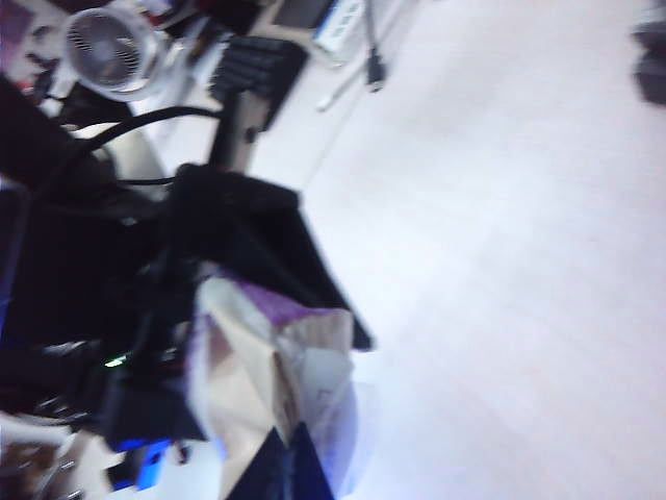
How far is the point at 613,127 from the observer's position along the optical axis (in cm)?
28.7

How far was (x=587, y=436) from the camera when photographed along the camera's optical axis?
23.3 cm

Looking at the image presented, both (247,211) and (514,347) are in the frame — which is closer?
(247,211)

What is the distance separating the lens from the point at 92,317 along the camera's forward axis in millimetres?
179

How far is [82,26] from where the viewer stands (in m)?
1.15

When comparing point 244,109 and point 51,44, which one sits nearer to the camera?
point 244,109

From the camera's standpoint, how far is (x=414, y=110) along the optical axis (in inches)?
17.71

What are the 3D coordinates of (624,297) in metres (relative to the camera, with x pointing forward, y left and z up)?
(0.245, -0.147, -0.025)

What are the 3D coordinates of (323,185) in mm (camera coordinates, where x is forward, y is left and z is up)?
(526, 18, 70)

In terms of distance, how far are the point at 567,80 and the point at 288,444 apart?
12.94 inches

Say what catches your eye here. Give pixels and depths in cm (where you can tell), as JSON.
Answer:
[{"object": "tissue", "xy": [244, 401]}, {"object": "small fan", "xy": [109, 47], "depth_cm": 121.2}]

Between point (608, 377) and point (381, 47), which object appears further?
point (381, 47)

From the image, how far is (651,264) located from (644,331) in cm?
3.5

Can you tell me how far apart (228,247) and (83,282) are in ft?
0.17

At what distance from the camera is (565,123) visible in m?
0.32

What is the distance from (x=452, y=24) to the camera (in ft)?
1.50

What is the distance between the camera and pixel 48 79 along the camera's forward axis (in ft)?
11.52

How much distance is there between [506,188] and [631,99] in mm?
88
